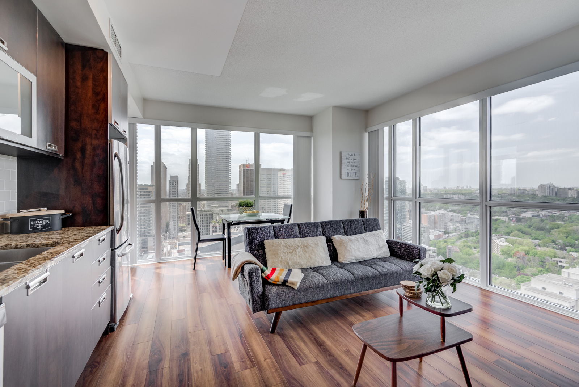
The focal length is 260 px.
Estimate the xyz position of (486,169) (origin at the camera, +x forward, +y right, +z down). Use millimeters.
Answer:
(3207, 2399, -295)

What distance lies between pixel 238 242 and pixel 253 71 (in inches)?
121

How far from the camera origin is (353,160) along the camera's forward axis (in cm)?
489

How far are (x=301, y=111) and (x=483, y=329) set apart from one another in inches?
165

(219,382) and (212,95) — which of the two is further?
(212,95)

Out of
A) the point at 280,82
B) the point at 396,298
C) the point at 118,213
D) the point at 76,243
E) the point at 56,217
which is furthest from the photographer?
the point at 280,82

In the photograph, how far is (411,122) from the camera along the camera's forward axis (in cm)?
427

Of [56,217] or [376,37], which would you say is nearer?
[56,217]

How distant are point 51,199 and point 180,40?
1.84 meters

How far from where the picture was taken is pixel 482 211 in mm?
3240

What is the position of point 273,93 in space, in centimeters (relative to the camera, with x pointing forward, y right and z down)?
(413, -26, -157)

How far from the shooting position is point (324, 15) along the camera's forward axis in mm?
2281

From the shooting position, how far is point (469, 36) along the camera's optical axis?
259cm

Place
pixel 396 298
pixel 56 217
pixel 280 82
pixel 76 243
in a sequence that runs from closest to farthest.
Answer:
pixel 76 243 → pixel 56 217 → pixel 396 298 → pixel 280 82

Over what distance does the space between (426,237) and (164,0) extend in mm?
4238

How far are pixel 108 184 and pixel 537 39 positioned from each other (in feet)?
14.1

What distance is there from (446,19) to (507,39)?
2.80 feet

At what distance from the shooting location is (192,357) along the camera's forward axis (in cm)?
192

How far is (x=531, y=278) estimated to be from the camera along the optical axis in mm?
2838

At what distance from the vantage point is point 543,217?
2746 millimetres

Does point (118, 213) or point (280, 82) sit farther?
point (280, 82)

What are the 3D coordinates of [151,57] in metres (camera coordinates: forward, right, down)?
(2.94, -1.54, -1.51)

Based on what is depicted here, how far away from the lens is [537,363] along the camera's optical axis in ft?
6.01
